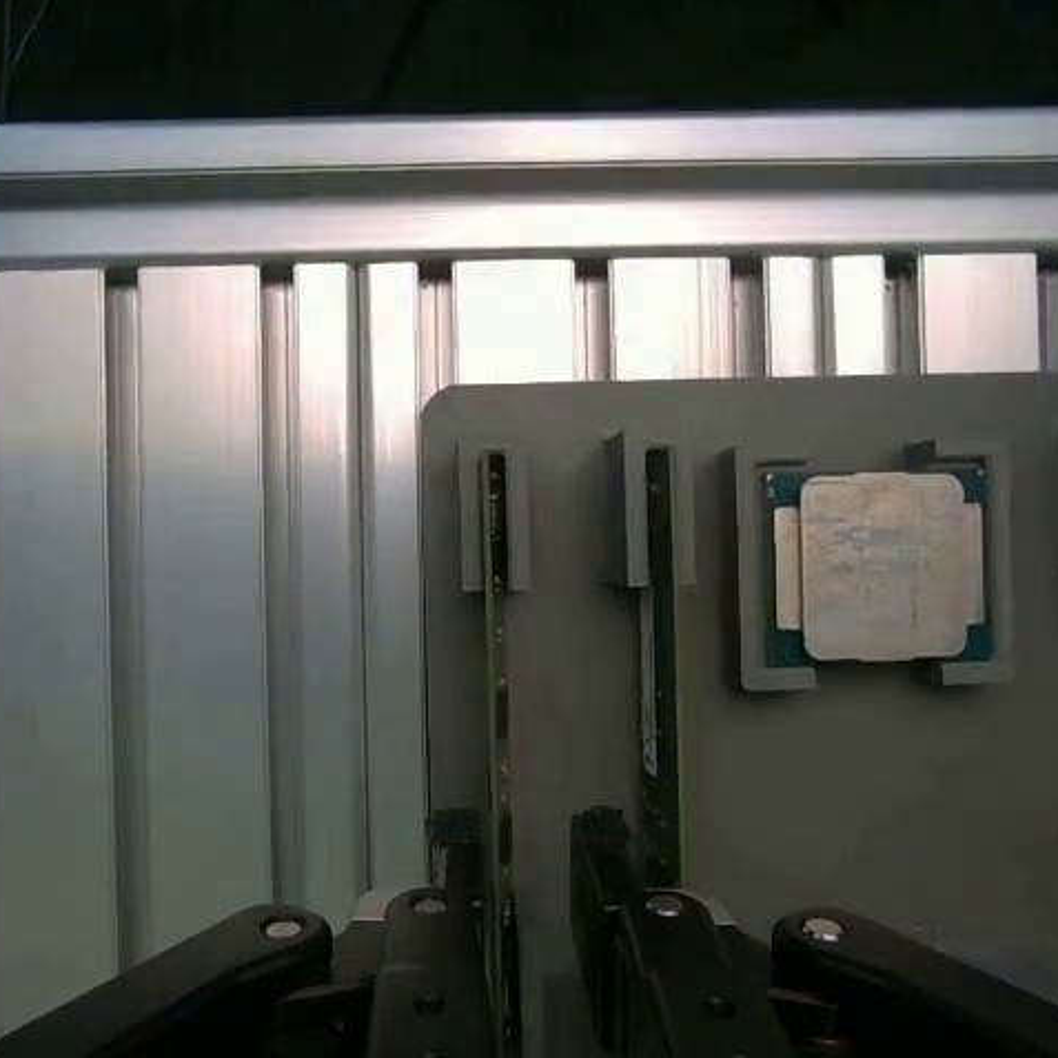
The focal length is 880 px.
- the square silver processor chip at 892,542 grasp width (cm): 4
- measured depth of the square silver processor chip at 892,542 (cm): 20
